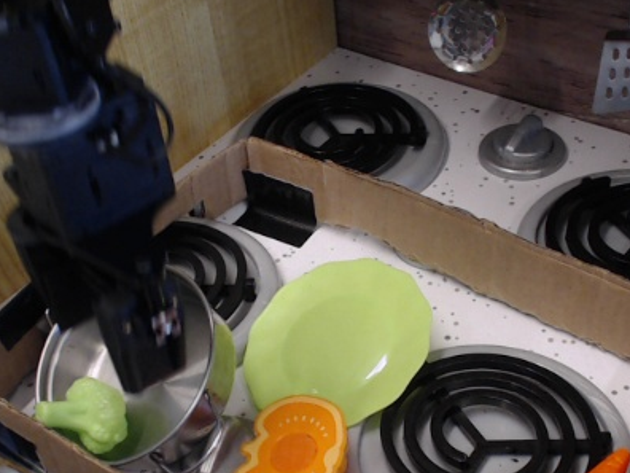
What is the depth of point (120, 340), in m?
0.346
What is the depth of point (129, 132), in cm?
33.6
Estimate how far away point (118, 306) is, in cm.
33.8
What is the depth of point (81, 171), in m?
0.331
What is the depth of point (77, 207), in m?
0.336
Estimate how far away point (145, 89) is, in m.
0.337
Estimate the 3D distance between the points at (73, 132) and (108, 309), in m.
0.061
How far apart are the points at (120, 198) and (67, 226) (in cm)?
2.2
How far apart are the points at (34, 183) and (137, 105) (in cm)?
4.5
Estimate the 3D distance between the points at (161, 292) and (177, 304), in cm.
1.0
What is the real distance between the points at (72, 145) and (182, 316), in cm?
7.3
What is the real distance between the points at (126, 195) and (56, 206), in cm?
2.6
